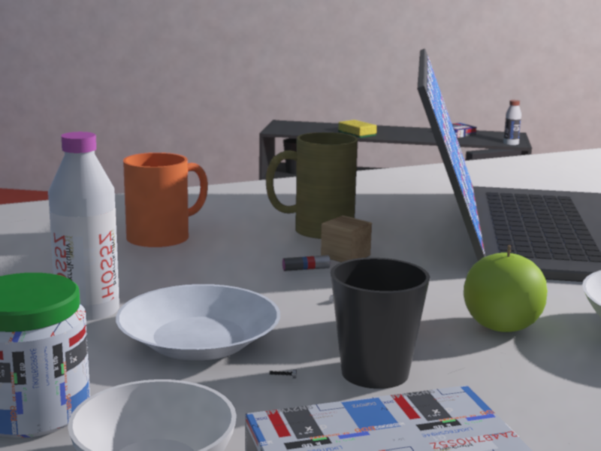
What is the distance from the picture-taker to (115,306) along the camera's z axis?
0.852m

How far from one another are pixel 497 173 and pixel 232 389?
79.8 cm

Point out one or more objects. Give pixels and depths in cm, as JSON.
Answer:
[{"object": "laptop", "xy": [516, 212], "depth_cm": 115.2}, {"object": "mug", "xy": [159, 198], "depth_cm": 101.8}]

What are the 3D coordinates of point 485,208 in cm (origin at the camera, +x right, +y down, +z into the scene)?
(23.8, -2.2, 116.9)

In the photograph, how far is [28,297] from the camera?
2.083ft

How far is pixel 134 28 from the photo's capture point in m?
4.370

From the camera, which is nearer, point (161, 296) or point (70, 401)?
point (70, 401)

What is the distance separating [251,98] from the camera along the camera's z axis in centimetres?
438.2

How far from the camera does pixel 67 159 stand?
2.646ft

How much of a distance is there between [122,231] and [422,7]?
3296 mm

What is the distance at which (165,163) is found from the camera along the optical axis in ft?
3.528

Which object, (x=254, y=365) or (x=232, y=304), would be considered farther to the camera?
(x=232, y=304)

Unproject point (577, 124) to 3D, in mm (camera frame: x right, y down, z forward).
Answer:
(1271, -464, 4179)

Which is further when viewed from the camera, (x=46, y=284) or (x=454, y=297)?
(x=454, y=297)

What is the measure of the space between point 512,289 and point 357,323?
0.557 ft

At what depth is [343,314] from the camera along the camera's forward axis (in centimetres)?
70.8

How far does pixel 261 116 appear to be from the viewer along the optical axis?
14.433 ft

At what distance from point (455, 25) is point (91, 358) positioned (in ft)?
11.908
